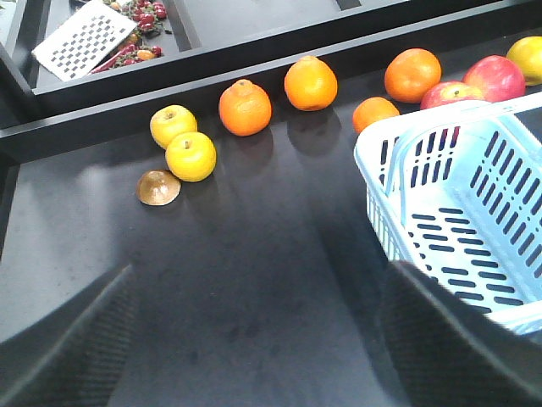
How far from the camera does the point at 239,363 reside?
0.506 m

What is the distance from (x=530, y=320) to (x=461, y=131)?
26.1 cm

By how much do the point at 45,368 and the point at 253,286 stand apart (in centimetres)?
50.8

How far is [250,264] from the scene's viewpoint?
0.590 meters

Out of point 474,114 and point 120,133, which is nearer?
point 474,114

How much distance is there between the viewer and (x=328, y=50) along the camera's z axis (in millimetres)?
779

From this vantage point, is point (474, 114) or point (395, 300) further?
point (474, 114)

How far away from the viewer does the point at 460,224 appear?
1.919 feet

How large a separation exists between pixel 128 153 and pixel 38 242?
0.213m

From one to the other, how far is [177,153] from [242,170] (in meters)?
0.113

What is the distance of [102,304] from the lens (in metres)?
0.098

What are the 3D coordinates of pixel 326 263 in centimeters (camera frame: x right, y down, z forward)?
(9.0, 10.7, 57.6)

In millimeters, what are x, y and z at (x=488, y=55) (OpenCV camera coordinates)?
(440, -252, 819)

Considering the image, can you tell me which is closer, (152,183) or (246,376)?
(246,376)

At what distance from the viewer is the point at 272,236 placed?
2.016 ft

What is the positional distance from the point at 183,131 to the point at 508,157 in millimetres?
480

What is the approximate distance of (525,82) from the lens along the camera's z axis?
2.387ft

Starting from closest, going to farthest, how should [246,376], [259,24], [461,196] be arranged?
1. [246,376]
2. [461,196]
3. [259,24]

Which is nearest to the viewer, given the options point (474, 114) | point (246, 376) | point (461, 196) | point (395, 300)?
point (395, 300)

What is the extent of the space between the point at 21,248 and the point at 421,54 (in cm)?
71.3

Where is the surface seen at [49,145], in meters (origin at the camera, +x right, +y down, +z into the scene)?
(-0.386, -0.073, 0.773)

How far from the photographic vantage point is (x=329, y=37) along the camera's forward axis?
872 millimetres

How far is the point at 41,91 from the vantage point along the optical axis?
31.79 inches
